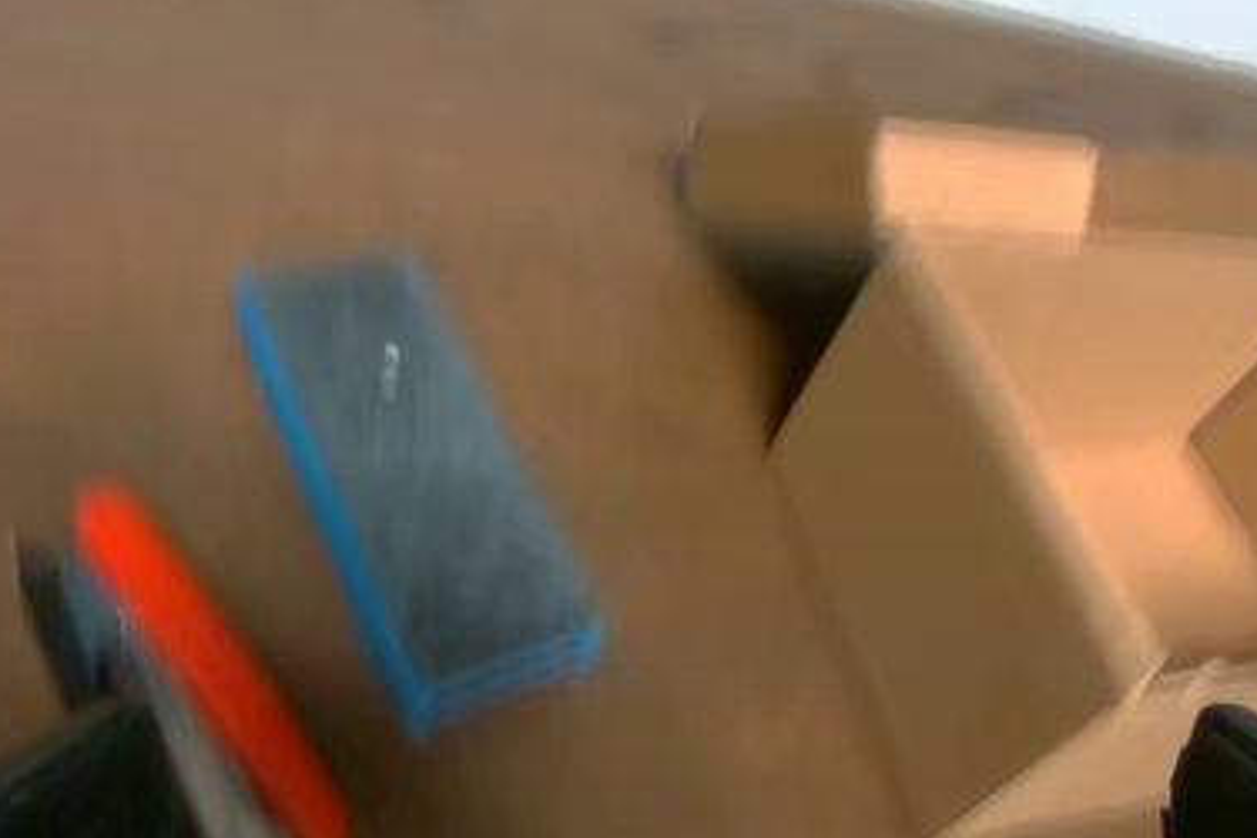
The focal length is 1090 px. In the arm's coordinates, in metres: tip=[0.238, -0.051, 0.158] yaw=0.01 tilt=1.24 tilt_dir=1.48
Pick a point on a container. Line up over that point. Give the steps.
Container: at (926, 578)
Where the gripper would land: below the picture
Gap right in the picture ≈ 0.112 m
Gap up in the picture ≈ 0.121 m
Picture right, in the arm's axes = (cos(yaw), sin(yaw)) = (cos(0.01), sin(0.01)) = (1.000, 0.010)
Picture up, in the arm's axes = (-sin(yaw), cos(yaw)) = (-0.010, 1.000)
Move = gap right × picture right + gap up × picture up = 0.112 × (1.000, 0.010) + 0.121 × (-0.010, 1.000) = (0.111, 0.122) m
Goal = tip + move = (0.238, -0.051) + (0.111, 0.122) = (0.349, 0.071) m
Distance to move = √(0.111² + 0.122²) = 0.165 m
Lined up already (within 0.02 m)? 0.165 ≥ 0.02, so no
